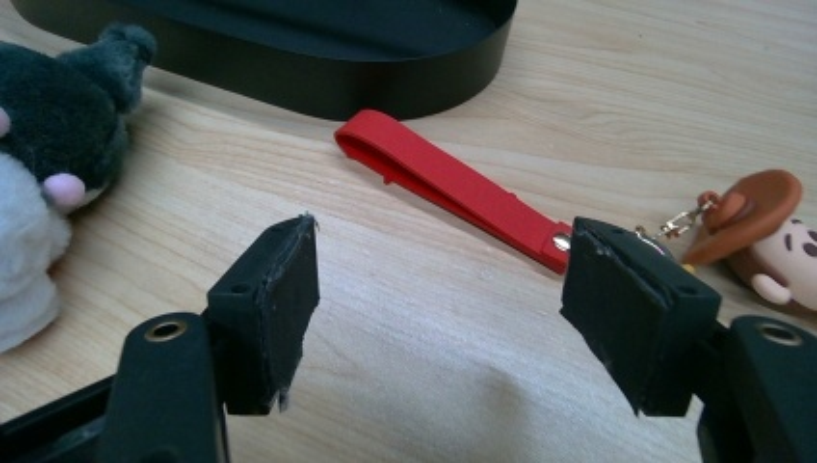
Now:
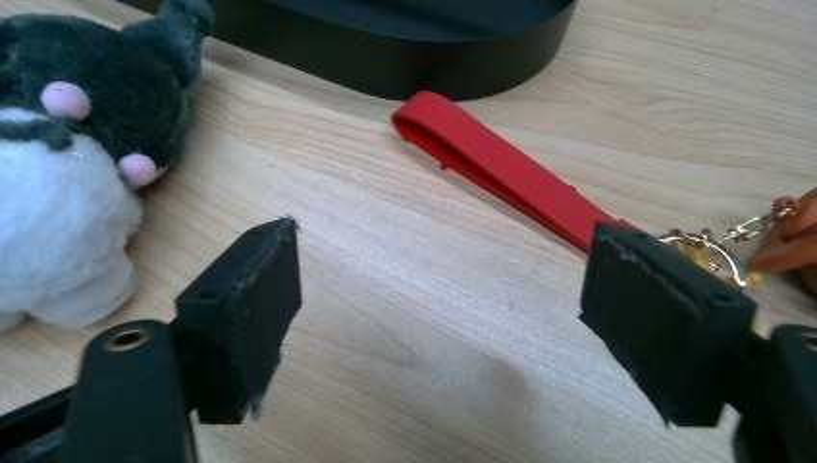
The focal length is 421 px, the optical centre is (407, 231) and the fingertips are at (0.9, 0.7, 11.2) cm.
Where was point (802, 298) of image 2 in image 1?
[733, 288]
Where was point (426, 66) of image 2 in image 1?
[369, 87]
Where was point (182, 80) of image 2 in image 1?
[118, 103]
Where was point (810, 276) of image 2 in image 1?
[737, 264]
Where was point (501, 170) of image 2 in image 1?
[445, 182]
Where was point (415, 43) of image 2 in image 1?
[357, 64]
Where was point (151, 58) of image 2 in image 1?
[84, 81]
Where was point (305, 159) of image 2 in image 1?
[248, 179]
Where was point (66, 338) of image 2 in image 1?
out of view
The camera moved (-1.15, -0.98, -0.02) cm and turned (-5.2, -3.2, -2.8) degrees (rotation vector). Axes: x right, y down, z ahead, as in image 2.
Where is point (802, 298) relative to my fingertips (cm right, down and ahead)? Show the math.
In image 1: (733, 288)
Lens distortion: small
With the camera's turn undone = (733, 288) rotated by (5.2, 3.2, 2.8) degrees = (766, 268)
Parallax in x = 766 − 802 = -36 px
Pixels from centre = 766 − 407 = 359 px
Depth = (focal length × move right − pixels from centre × move ahead) ÷ parallax = (421 × (-1.15) − 359 × (-0.02)) ÷ (-36) = (-484.15 − (-7.18)) ÷ (-36) = -476.97 ÷ (-36) = 13.2 cm
Right of the camera = (x − centre x) × depth ÷ focal length = (802 − 407) × 13.2 ÷ 421 = 12.4 cm
Down from the camera = (y − centre y) × depth ÷ focal length = (298 − 231) × 13.2 ÷ 421 = 2.1 cm
Offset = (right, down, depth) − fingertips = (12.4, 2.1, 13.2) − (0.9, 0.7, 11.2) = (11.5, 1.4, 2.0) cm
Would closing now pinch that exact spot? no
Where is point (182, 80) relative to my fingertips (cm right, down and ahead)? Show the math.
In image 1: (118, 103)
Lens distortion: small
With the camera's turn undone = (118, 103) rotated by (5.2, 3.2, 2.8) degrees = (150, 52)
Parallax in x = 150 − 182 = -32 px
Pixels from centre = 150 − 407 = -257 px
Depth = (focal length × move right − pixels from centre × move ahead) ÷ parallax = (421 × (-1.15) − (-257) × (-0.02)) ÷ (-32) = (-484.15 − 5.14) ÷ (-32) = -489.29 ÷ (-32) = 15.3 cm
Right of the camera ≈ -8.3 cm
Down from the camera ≈ -5.6 cm
Offset = (right, down, depth) − fingertips = (-8.3, -5.6, 15.3) − (0.9, 0.7, 11.2) = (-9.2, -6.3, 4.1) cm
Would closing now pinch that exact spot? no
